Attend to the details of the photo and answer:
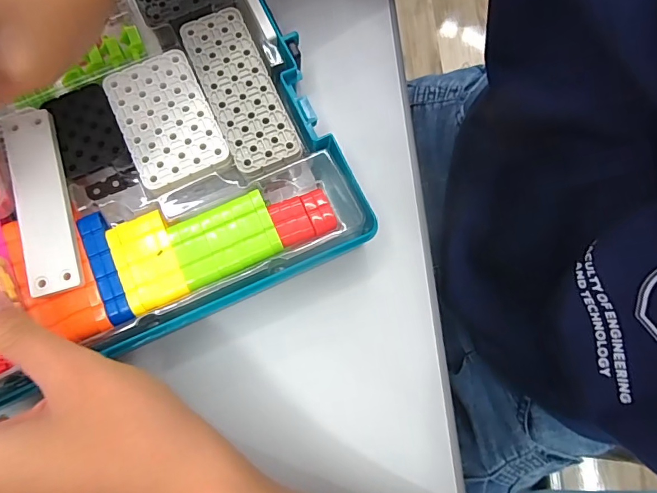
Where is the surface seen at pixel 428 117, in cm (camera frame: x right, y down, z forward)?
(10.1, -13.2, 45.1)

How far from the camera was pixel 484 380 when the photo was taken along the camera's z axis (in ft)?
1.326

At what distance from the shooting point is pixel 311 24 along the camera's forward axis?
298mm

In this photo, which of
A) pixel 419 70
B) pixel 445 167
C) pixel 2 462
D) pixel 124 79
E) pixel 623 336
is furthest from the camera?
pixel 419 70

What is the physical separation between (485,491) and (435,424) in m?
0.223

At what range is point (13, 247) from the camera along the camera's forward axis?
0.695 ft

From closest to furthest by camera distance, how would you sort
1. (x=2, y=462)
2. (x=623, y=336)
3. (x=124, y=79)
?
1. (x=2, y=462)
2. (x=623, y=336)
3. (x=124, y=79)

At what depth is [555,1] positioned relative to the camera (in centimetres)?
21.8

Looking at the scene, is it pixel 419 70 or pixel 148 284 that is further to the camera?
pixel 419 70

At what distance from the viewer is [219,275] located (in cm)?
22.3

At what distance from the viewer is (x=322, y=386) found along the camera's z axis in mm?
254

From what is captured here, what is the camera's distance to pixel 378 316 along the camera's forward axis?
0.268 metres

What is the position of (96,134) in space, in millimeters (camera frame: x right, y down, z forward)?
(-130, -63, 230)

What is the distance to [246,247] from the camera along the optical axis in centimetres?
22.5

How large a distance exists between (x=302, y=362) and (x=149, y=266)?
10.5 cm

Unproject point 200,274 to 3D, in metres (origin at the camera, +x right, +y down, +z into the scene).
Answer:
(-0.068, 0.015, 0.221)

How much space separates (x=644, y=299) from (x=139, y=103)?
0.272 metres

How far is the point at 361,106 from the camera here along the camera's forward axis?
0.300m

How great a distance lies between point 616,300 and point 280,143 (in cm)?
18.4

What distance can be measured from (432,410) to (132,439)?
0.576ft

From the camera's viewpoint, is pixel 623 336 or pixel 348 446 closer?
pixel 623 336

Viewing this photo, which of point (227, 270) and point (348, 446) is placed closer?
point (227, 270)

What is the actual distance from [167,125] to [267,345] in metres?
0.140
